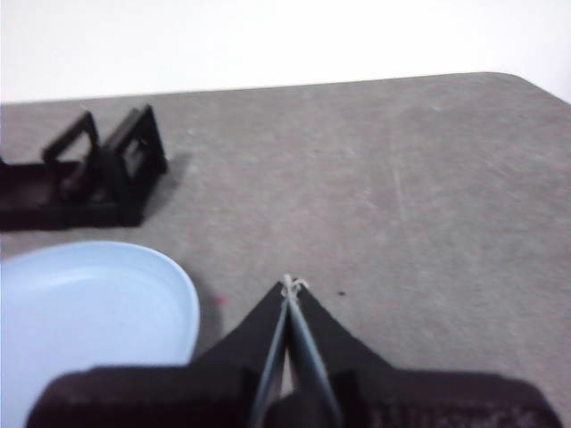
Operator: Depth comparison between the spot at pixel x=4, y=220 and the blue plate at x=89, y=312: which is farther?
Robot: The spot at pixel x=4, y=220 is more distant.
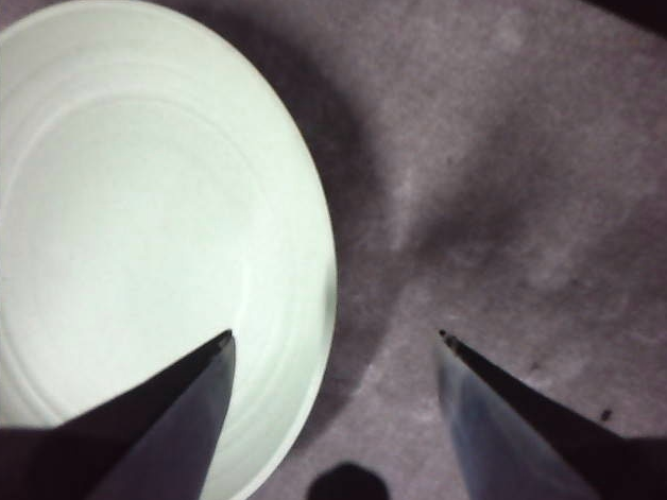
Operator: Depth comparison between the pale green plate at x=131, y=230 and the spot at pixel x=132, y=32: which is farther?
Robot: The pale green plate at x=131, y=230 is more distant.
